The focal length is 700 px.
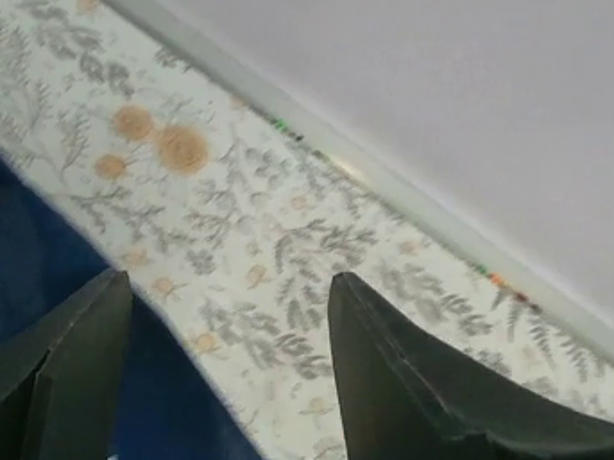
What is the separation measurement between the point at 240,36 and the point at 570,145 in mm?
252

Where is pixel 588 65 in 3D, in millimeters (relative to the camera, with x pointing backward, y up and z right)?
(-415, 96, 163)

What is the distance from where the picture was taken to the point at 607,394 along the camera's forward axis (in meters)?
0.595

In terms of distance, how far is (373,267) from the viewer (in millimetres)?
543

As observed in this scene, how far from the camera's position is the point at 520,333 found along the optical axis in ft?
1.899

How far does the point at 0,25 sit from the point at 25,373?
46.6cm

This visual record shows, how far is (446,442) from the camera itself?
0.226ft

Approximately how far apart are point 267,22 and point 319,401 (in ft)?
0.906

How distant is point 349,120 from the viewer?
0.559m

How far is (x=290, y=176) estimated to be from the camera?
21.23 inches

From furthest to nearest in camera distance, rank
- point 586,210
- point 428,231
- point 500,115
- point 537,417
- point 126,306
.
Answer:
1. point 428,231
2. point 586,210
3. point 500,115
4. point 126,306
5. point 537,417

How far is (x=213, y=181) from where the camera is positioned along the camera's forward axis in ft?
1.677

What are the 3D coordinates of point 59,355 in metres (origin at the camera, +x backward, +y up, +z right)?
(-0.094, -0.017, -0.034)

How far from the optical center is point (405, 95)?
1.663 feet

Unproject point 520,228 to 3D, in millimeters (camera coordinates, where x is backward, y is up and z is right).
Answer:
(-570, 2, 168)

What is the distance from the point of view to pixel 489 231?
23.19 inches

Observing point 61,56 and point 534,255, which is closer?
point 61,56

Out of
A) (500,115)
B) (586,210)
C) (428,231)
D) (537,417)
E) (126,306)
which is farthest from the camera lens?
(428,231)

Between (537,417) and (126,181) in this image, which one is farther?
(126,181)

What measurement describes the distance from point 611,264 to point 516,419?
52.3 centimetres

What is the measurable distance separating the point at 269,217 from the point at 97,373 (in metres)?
0.408

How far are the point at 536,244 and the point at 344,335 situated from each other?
0.481 meters

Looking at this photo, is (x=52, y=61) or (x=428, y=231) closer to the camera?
(x=52, y=61)
